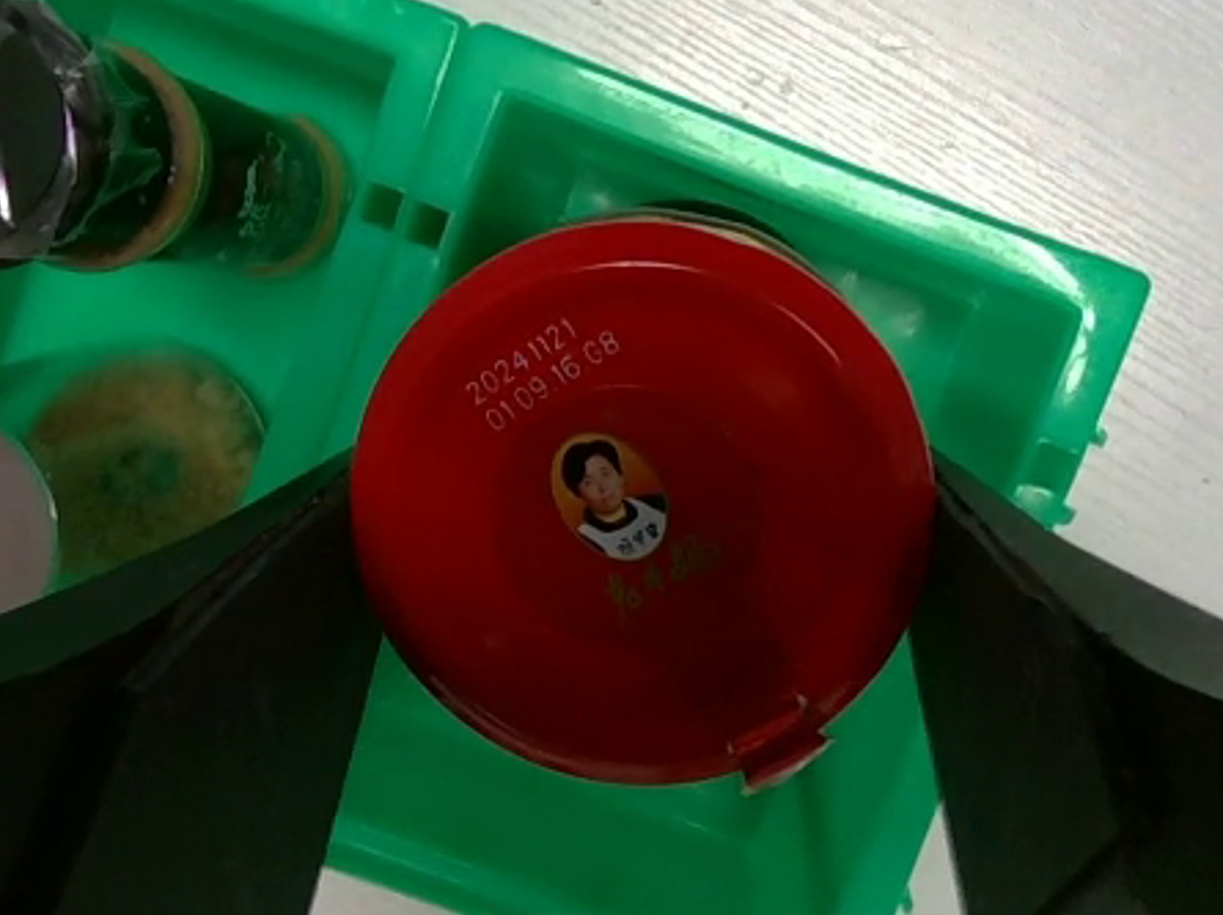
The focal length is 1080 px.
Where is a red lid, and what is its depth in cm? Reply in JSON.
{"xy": [641, 471], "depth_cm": 11.4}
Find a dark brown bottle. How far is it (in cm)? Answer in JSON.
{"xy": [6, 138], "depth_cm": 15.5}
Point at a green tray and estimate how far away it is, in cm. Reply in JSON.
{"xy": [482, 138], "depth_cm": 17.8}
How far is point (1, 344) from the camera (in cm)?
26.4
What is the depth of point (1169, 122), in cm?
25.0
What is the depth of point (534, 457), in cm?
11.4
